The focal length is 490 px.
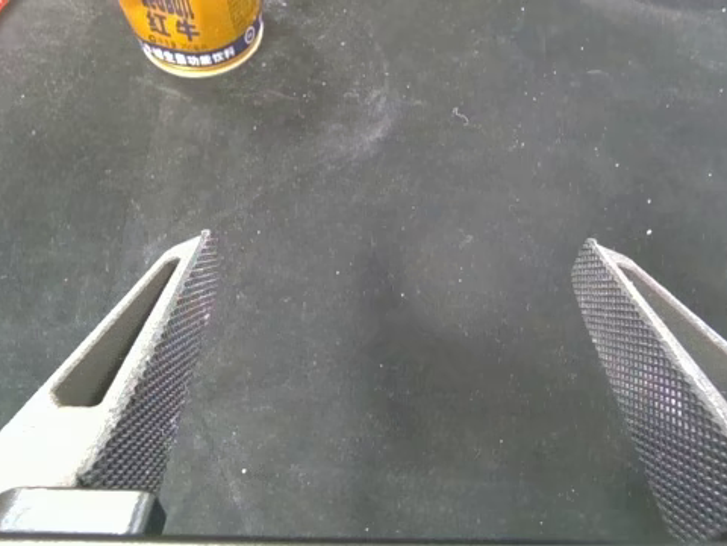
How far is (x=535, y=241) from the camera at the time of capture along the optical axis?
25.5 centimetres

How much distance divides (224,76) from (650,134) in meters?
0.261

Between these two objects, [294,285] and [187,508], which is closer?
[187,508]

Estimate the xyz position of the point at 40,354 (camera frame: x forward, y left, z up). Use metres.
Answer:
(0.244, 0.163, -0.041)

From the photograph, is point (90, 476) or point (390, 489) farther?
point (390, 489)

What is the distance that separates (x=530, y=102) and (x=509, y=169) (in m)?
0.052

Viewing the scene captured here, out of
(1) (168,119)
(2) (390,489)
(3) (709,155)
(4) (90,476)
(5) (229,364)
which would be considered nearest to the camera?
(4) (90,476)

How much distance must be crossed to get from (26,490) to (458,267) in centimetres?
21.1

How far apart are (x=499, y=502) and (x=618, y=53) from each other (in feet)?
0.899

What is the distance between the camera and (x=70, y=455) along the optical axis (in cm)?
7.2

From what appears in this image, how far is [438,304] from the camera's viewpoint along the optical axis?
24.4cm

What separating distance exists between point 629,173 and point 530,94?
0.245 feet

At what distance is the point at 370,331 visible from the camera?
24.0 cm

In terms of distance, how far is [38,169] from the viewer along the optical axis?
296mm

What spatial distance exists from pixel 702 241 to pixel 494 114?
0.130m

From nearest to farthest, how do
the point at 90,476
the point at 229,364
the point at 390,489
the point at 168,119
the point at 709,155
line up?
1. the point at 90,476
2. the point at 390,489
3. the point at 229,364
4. the point at 709,155
5. the point at 168,119

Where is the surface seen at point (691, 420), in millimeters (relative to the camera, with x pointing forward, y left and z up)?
(84, -56, -25)

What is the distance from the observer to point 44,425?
0.249ft

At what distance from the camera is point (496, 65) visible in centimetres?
30.9

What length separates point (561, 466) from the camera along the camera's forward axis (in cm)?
20.9

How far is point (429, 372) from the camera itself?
0.753 feet

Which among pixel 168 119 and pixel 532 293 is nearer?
pixel 532 293

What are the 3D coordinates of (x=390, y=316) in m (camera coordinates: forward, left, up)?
(0.243, -0.013, -0.021)
